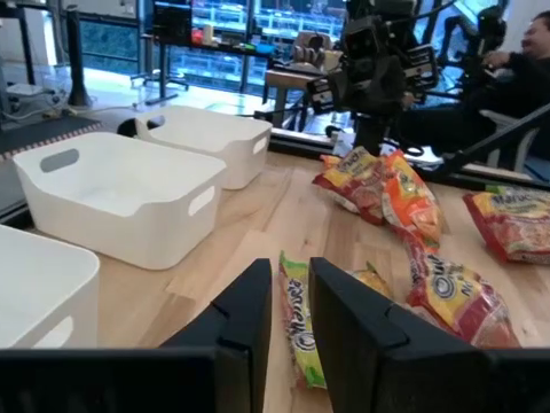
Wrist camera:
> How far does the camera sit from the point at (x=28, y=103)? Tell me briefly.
The scene depth at the point at (x=28, y=103) is 3958 mm.
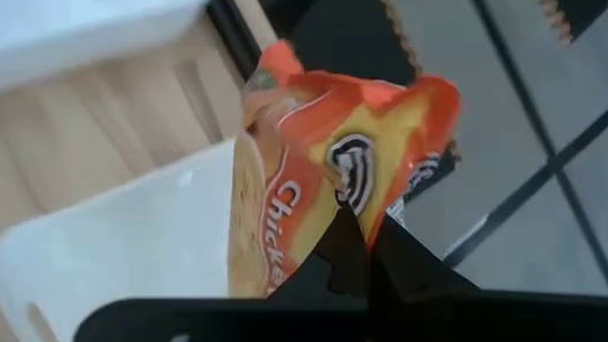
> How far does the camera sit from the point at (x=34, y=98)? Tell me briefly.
The scene depth at the point at (x=34, y=98) is 266 mm.
